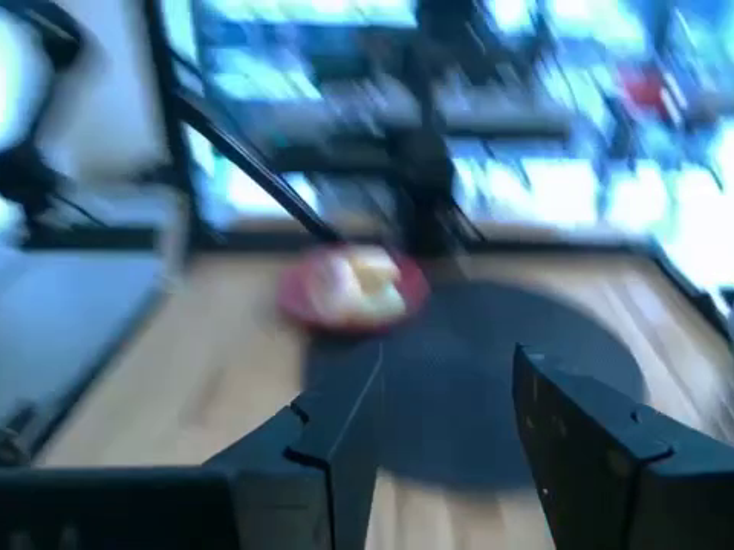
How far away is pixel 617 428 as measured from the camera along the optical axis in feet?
0.21

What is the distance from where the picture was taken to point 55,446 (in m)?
0.47

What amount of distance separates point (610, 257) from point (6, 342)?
82.4cm

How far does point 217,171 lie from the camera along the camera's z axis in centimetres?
74.4

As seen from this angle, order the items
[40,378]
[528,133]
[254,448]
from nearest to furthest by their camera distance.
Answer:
[254,448] < [40,378] < [528,133]

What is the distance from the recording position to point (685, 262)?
704 millimetres

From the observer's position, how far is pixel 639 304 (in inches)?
25.38

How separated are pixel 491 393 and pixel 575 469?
46.2 centimetres

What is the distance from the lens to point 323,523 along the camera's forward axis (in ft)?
0.20

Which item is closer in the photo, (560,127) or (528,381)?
(528,381)

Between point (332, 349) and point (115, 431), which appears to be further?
point (332, 349)

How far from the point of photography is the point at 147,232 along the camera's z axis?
0.81 meters

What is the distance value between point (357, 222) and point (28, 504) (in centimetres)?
82.0

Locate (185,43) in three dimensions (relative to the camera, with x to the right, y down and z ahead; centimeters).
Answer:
(-24.2, -31.2, 68.8)

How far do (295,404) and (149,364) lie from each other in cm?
54.5

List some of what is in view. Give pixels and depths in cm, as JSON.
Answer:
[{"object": "red plate", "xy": [309, 310], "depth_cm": 61.6}]

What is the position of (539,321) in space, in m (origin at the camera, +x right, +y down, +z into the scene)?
(0.219, 0.059, 0.616)

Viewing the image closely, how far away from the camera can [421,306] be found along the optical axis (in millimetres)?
651
